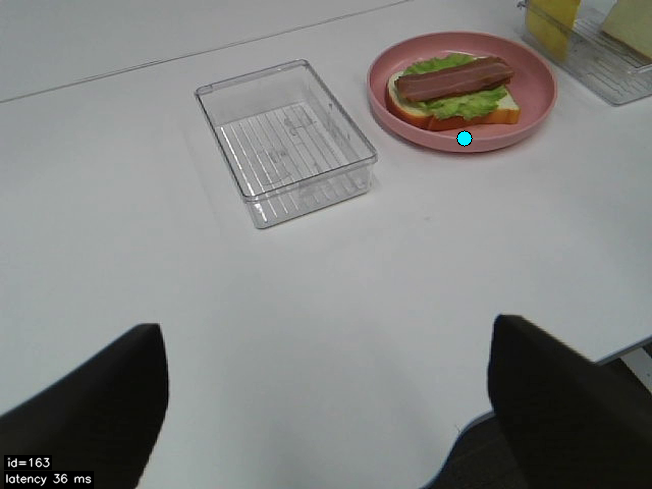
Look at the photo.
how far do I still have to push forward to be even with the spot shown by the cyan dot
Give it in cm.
40.5 cm
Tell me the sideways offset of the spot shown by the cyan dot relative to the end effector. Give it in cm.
14.9 cm right
